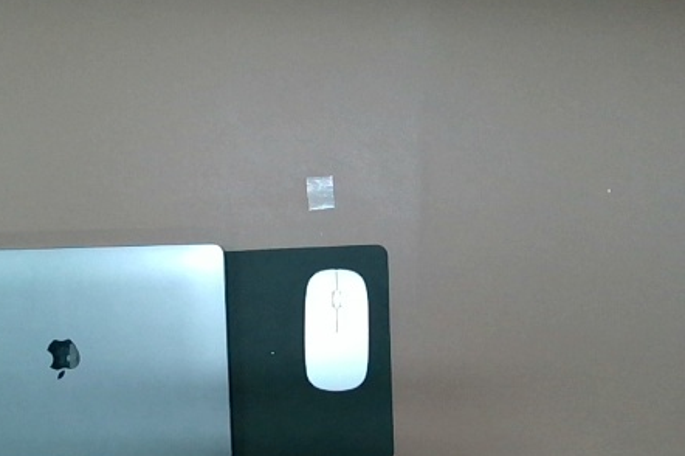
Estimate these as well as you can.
1. Which would need the smaller protective sleeve, the laptop or the white mouse? Answer in JSON.
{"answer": "the white mouse"}
2. If the laptop were exchanged with the white mouse, would the laptop have to travel rightward in the camera's view? Answer in JSON.
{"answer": "yes"}
3. With the laptop in the right hand and the white mouse in the left, each pinched across its width, which hand has the larger gap between its fingers, left arm or right arm? Answer in JSON.
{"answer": "right arm"}
4. If a cursor that belongs on the laptop sat on the white mouse instead, which way would it be off, left or right? Answer in JSON.
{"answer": "right"}
